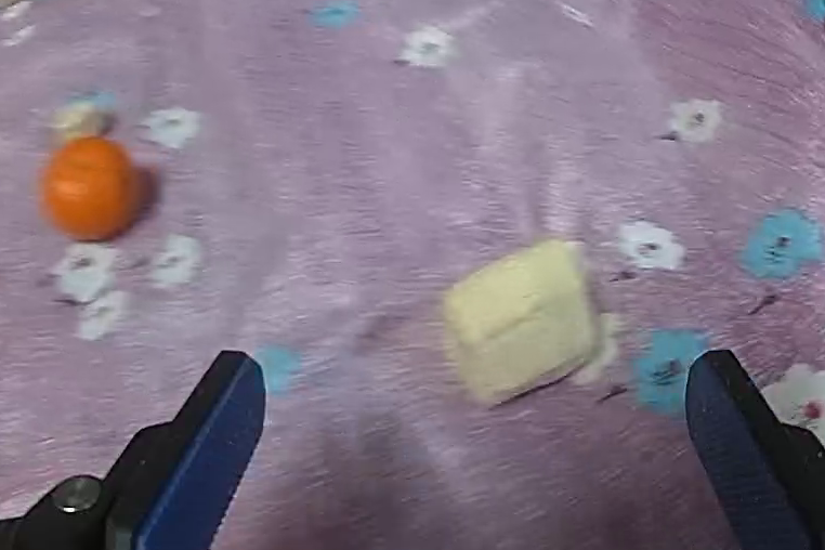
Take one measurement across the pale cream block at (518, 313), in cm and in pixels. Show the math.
True size ~ 3.1 cm
Endpoints: (496, 260), (549, 384)
Size in the image = sqrt((549 - 496)**2 + (384 - 260)**2) = 135 px
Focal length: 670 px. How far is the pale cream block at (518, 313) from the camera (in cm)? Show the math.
Distance from the camera = focal length * true size / size in the image = 670 * 3.1 / 135 = 15.4 cm
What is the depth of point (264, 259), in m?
0.187
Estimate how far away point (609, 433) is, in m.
0.139
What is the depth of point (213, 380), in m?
0.097
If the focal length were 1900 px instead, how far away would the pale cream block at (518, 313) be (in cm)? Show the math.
Distance from the camera = focal length * true size / size in the image = 1900 * 3.1 / 135 = 43.6 cm
